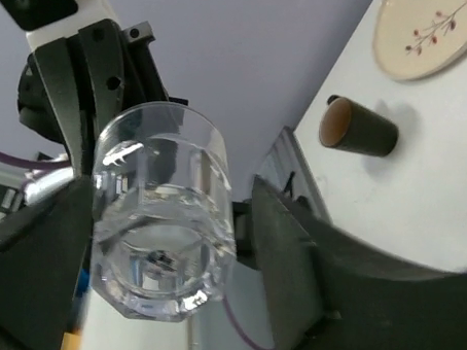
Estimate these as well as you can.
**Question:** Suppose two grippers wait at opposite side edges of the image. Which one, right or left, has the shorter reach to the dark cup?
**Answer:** Right

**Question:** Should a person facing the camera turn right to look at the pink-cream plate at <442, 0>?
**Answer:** No

